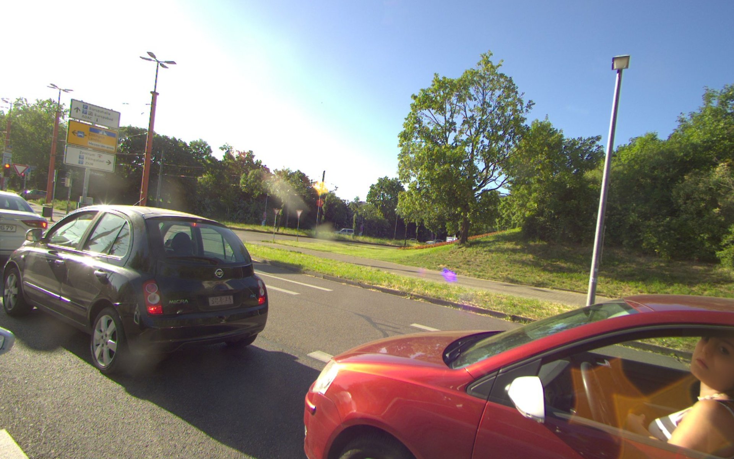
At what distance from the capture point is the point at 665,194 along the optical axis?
17888 mm

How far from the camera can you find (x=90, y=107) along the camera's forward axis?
65.2 ft

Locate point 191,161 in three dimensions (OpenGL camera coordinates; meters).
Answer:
(-31.06, 13.20, -66.21)

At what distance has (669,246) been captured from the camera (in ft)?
54.3

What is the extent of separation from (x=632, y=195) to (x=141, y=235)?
72.2 feet

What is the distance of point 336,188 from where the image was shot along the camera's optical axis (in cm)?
6266

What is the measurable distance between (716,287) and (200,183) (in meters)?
70.1

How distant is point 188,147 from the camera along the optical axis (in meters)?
73.0

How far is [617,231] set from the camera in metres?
18.6

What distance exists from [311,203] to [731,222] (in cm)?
6989

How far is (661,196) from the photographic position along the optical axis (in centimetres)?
1789

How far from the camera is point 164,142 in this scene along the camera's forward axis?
65.1m

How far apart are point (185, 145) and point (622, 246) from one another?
242 ft

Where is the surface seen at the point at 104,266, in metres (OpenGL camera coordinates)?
(-2.61, -0.25, -3.72)

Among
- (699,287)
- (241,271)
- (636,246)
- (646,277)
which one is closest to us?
(241,271)

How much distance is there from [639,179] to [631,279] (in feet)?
25.8

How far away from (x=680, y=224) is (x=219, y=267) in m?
20.1

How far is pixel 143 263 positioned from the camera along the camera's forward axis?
341 centimetres

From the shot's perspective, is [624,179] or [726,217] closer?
[726,217]

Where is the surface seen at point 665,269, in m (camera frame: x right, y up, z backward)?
(12.54, -1.19, -15.92)

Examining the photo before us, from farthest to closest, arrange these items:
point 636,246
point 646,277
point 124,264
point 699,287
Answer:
point 636,246 → point 646,277 → point 699,287 → point 124,264

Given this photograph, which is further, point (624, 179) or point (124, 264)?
point (624, 179)
